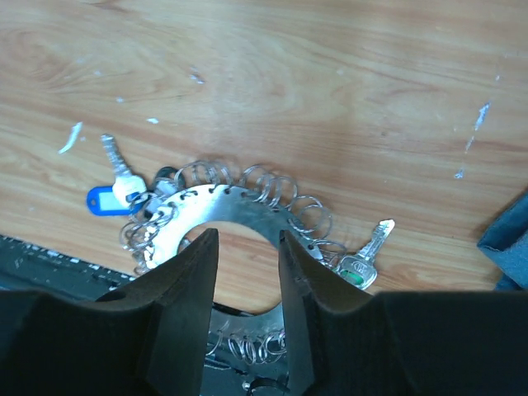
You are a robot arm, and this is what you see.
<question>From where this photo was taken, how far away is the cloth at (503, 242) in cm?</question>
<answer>17.7</answer>
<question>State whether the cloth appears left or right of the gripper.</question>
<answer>right</answer>
